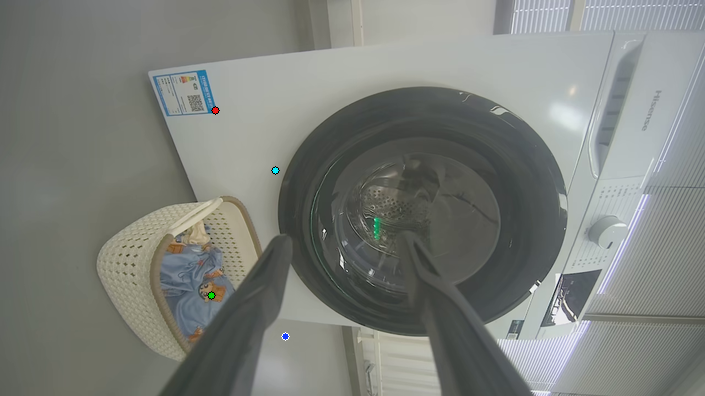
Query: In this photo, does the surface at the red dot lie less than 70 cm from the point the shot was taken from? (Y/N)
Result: Y
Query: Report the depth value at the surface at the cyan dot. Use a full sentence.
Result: The estimated depth of the surface at the cyan dot from the camera is 49.3 cm.
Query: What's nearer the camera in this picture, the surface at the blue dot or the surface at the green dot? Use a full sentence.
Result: Comparing the surface at the blue dot and the surface at the green dot, the smaller distance from the camera belongs to the surface at the green dot.
